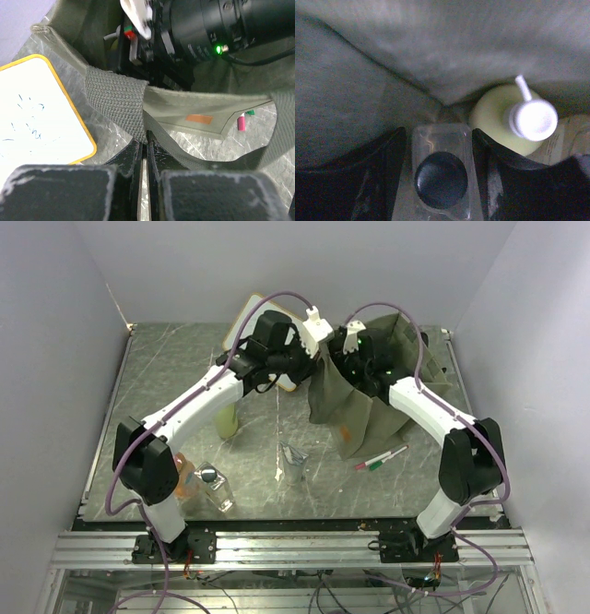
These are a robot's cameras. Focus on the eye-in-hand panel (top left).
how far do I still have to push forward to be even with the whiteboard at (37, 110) 12.1 centimetres
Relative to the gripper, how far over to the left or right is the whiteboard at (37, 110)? left 19.7 centimetres
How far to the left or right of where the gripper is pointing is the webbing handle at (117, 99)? left 1.9 centimetres
